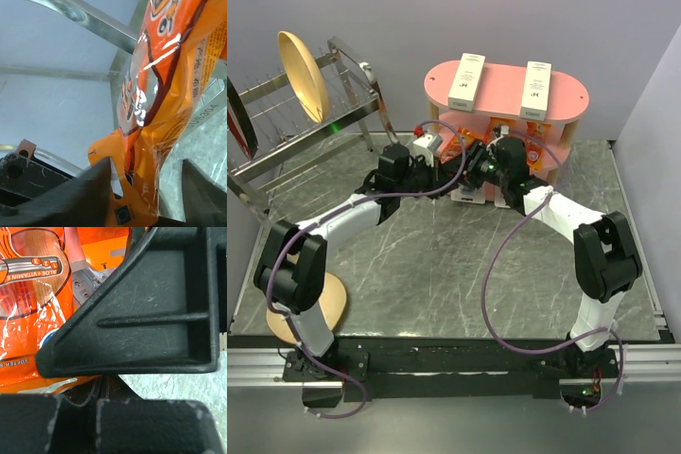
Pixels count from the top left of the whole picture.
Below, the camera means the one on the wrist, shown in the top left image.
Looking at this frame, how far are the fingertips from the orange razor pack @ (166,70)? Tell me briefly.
The straight-line distance between the gripper tips and the orange razor pack @ (166,70) is 6.3cm.
